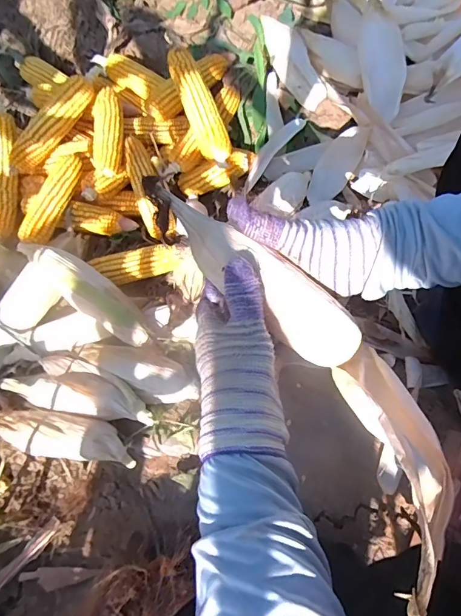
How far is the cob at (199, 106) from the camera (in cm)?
70.1
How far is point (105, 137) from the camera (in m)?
0.696
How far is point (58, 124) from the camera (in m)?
0.707
